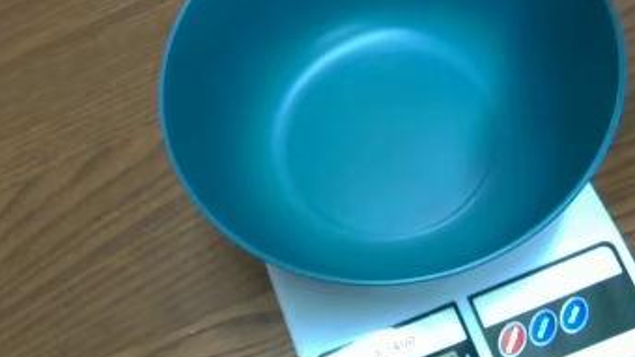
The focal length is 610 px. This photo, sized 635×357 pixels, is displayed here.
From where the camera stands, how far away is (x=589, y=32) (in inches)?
9.01

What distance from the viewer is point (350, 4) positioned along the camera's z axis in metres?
0.296

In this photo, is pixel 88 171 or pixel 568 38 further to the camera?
pixel 88 171

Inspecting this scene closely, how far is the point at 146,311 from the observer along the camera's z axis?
0.309 m

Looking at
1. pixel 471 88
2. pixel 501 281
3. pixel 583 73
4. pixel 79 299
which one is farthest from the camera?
pixel 79 299

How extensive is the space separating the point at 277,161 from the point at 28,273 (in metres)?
0.157

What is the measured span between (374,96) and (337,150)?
1.26 inches

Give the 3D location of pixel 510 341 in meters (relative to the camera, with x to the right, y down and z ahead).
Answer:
(0.084, 0.071, 0.256)

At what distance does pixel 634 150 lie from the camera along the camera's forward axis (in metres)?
0.301

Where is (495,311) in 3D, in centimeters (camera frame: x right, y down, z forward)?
(7.9, 5.8, 26.1)

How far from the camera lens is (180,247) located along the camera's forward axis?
321 millimetres

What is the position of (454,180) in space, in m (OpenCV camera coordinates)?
(0.062, 0.001, 0.273)

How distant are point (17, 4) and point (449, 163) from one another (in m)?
0.310

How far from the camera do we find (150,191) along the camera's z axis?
0.338m

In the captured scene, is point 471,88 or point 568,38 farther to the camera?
point 471,88

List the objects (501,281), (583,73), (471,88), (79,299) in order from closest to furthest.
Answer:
(583,73), (501,281), (471,88), (79,299)

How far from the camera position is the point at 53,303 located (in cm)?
31.9

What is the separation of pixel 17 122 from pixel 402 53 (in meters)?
0.236

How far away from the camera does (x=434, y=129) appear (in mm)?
283

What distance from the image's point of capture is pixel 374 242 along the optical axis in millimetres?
269

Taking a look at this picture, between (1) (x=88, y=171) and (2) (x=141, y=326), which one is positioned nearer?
(2) (x=141, y=326)

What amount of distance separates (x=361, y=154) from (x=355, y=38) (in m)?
0.059

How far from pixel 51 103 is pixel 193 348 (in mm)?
181
